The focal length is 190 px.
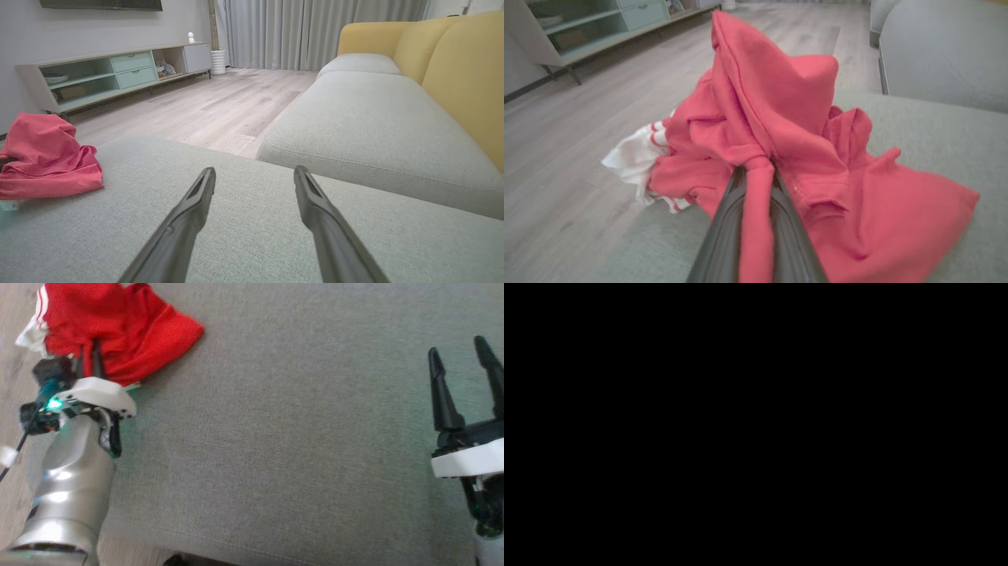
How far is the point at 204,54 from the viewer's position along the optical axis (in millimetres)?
2714

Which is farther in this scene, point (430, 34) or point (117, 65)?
point (117, 65)

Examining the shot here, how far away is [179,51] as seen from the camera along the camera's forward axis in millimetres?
2426

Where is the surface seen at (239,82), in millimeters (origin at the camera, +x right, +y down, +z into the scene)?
(-182, -1058, 2722)

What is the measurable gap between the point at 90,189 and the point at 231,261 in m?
0.280

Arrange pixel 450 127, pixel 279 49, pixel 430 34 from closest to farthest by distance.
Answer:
pixel 450 127 < pixel 430 34 < pixel 279 49

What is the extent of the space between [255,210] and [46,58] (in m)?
2.328

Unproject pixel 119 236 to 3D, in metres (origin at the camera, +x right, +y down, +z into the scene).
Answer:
(-0.168, 0.100, 0.240)

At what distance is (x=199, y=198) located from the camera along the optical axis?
8.5 centimetres

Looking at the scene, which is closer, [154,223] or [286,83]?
[154,223]

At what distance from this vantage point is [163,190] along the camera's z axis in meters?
0.313

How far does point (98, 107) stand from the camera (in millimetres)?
2023

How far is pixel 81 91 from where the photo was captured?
1789mm

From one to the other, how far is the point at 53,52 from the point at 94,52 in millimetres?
338

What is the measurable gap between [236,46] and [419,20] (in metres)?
2.786

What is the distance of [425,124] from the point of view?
1.778ft

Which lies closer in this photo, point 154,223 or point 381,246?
point 381,246

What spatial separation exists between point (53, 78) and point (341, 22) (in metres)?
3.484

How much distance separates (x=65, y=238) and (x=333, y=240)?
334 mm

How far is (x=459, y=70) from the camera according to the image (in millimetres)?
731

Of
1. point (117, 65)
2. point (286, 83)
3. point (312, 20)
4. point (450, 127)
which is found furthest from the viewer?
point (312, 20)

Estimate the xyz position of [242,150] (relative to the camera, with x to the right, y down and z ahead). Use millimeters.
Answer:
(-63, -43, 1160)

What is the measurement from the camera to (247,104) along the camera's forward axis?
186.3 centimetres
